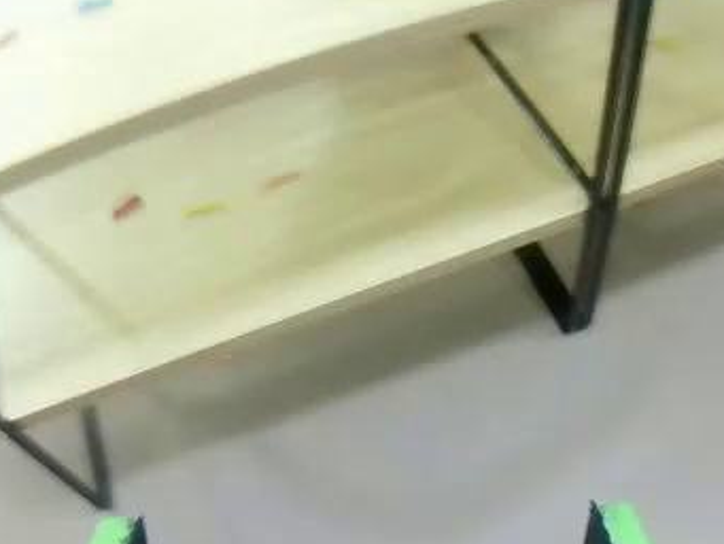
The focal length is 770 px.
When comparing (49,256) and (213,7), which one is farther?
(49,256)

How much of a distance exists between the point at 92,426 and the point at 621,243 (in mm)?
482

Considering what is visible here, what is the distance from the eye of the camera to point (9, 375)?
461 mm

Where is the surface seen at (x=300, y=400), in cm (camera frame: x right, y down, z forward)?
(-4.9, 10.2, 60.7)

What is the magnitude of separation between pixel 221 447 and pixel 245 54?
0.361 meters

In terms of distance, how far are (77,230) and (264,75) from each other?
26.5cm

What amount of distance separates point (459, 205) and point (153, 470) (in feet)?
1.045

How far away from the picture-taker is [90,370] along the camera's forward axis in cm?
45.5

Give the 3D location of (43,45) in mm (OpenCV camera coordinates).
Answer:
(-155, -113, 346)

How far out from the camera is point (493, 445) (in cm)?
56.8

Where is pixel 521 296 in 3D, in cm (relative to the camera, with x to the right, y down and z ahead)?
(13.3, 2.0, 63.6)

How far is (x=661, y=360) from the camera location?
589mm

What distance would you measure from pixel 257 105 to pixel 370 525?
0.324 metres

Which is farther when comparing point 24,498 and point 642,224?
point 642,224

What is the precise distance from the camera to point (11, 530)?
569 millimetres

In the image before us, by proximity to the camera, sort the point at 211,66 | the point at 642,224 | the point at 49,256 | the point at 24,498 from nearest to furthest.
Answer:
1. the point at 211,66
2. the point at 49,256
3. the point at 24,498
4. the point at 642,224

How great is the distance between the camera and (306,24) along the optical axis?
0.328 metres

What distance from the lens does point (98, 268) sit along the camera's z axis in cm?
49.9

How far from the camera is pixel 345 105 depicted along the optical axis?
1.833 ft

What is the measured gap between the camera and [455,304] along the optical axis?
638 millimetres

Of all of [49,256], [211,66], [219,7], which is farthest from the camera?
[49,256]

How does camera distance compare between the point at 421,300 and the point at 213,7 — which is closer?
the point at 213,7

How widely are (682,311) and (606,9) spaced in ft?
0.849
